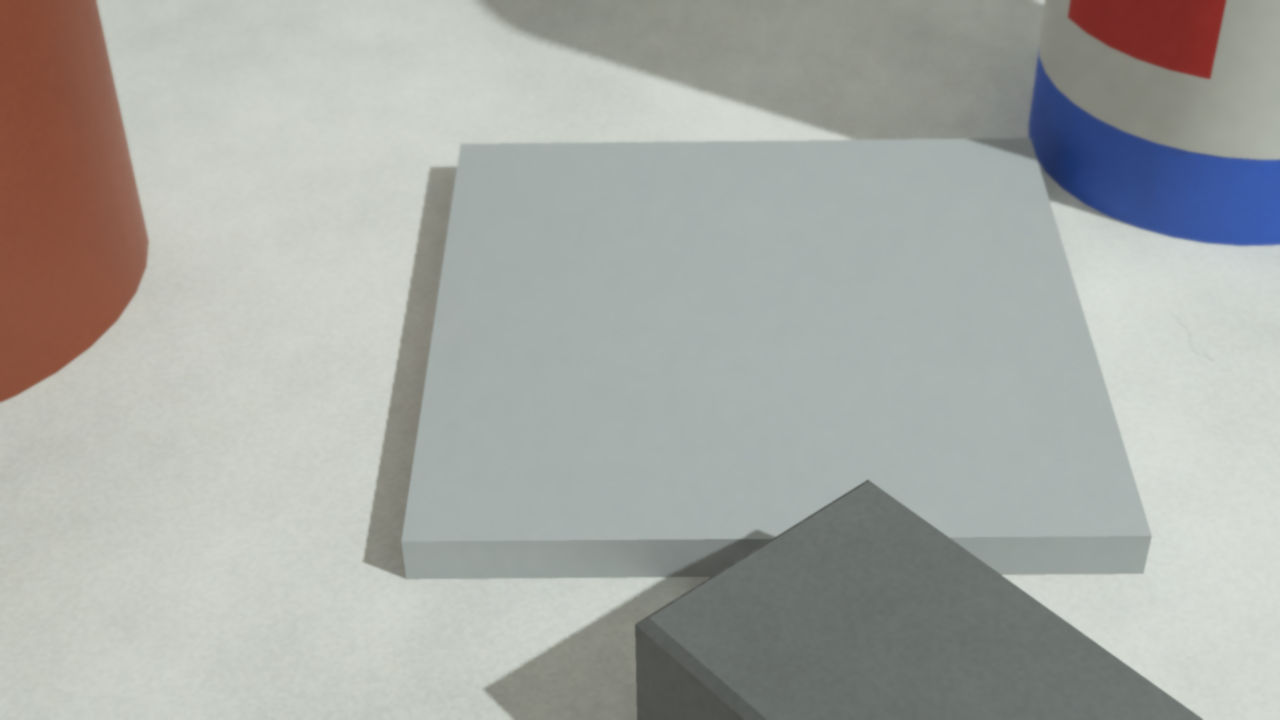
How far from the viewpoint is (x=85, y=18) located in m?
0.243

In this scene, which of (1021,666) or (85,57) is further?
(85,57)

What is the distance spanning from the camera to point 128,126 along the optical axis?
302 mm

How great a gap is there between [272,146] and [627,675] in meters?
0.127

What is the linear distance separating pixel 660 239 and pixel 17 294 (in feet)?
0.287

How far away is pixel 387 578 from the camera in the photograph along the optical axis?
22.0 centimetres

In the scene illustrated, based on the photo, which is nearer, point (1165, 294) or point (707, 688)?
point (707, 688)

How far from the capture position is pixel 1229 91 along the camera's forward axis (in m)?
0.256

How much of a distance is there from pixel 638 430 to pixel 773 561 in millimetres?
43

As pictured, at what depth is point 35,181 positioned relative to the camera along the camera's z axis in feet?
0.778

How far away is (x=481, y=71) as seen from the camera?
314mm

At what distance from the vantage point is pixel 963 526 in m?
0.217

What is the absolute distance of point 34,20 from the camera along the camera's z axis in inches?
9.03

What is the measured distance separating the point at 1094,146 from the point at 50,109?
14.7 centimetres

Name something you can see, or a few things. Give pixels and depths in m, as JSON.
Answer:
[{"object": "tile", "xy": [758, 360], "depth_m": 0.242}]

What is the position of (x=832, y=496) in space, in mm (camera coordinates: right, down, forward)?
(23, 16, 221)

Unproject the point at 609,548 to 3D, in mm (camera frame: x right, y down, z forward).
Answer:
(-4, 22, 217)

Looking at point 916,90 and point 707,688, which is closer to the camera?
point 707,688
